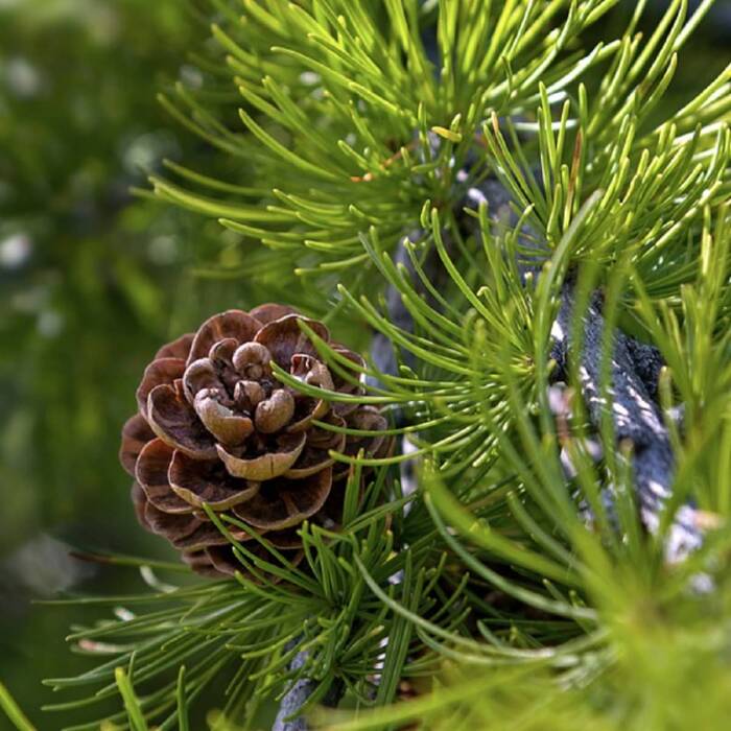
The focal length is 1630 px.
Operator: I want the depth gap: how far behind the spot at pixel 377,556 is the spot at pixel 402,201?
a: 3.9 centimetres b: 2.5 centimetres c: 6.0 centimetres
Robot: b
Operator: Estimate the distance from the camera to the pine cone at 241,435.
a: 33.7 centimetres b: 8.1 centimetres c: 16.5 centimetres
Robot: c
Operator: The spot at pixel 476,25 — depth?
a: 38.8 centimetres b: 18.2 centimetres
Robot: b
